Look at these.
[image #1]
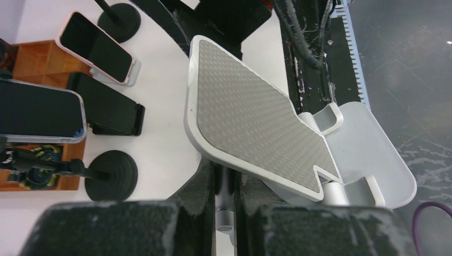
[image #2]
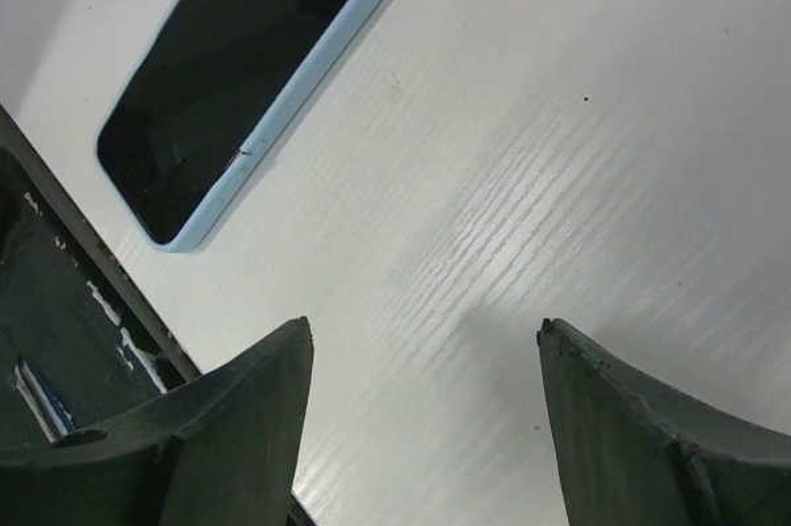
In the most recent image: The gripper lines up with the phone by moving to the left.
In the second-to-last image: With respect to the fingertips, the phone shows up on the left side of the frame.
